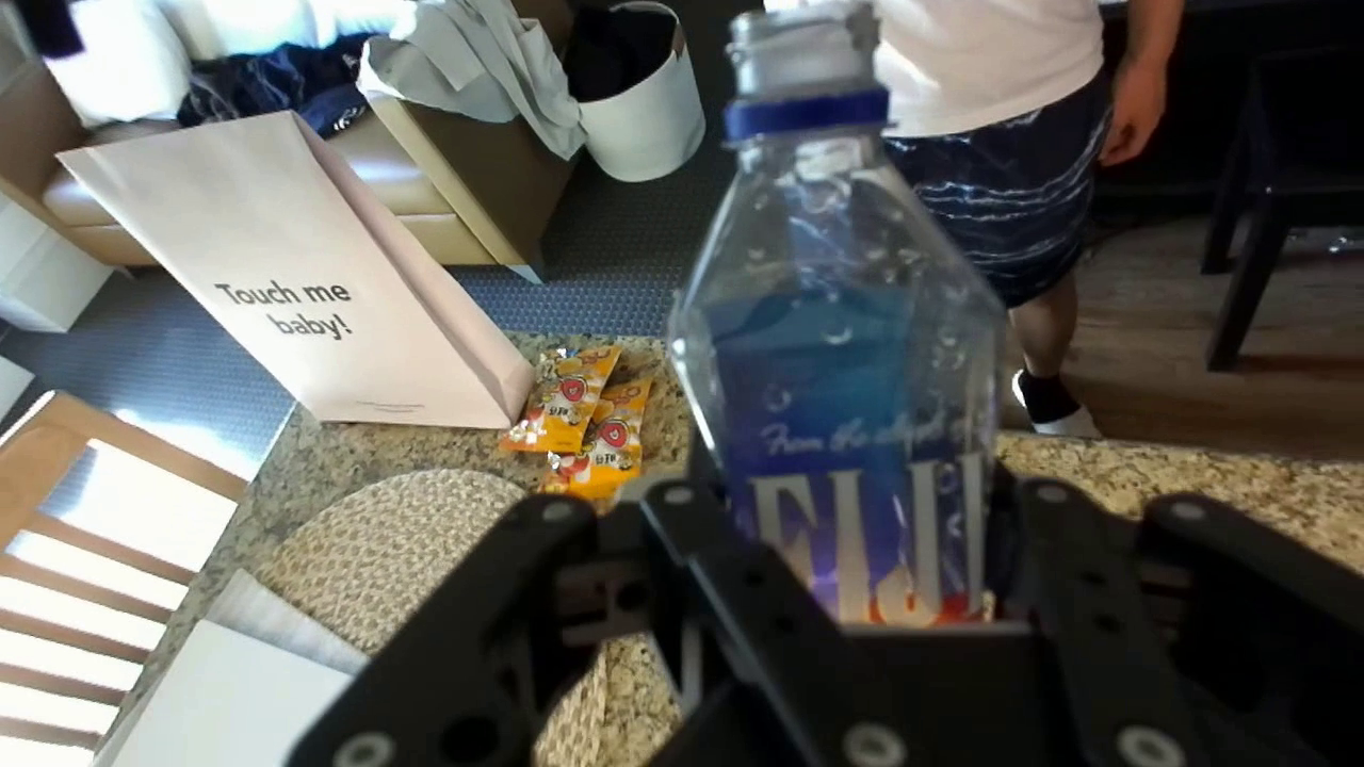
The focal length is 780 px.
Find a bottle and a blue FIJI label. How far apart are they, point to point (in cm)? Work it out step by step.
Bottle: at (835, 323), depth ≈ 12.6 cm
Blue FIJI label: at (855, 486), depth ≈ 13.0 cm
Difference in the image plane ≈ 2.7 cm
Depth difference = 13.0 - 12.6 = 0.4 cm
Straight-line distance = sqrt(difference in the image plane^2 + depth difference^2) = sqrt(2.7^2 + 0.4^2) = 2.7 cm
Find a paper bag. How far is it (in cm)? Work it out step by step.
Pixel: (239, 198)
Opposite edges: (171, 132), (466, 426)
Apparent span = sqrt((466 - 171)^2 + (426 - 132)^2) = 416 px
True span ≈ 29.4 cm
Distance = focal length * true span / apparent span = 780 * 29.4 / 416 = 55.1 cm
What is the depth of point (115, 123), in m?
2.57
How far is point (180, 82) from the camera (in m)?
2.35
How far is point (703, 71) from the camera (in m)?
2.49
